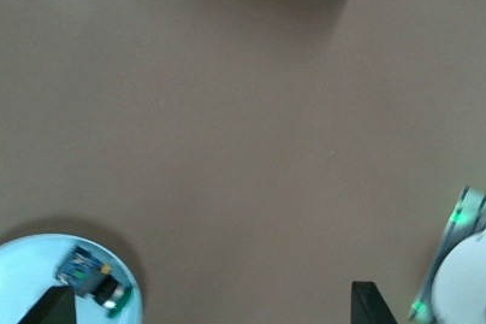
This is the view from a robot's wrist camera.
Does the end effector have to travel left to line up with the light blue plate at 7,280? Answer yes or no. yes
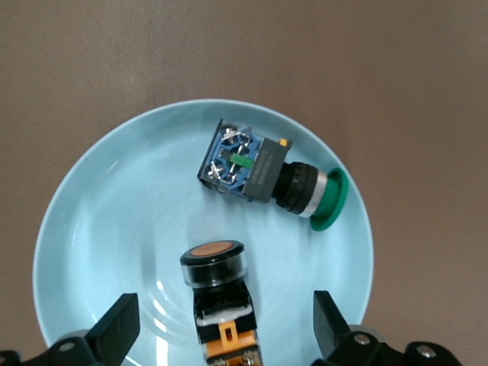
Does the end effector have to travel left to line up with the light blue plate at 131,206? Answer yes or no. yes
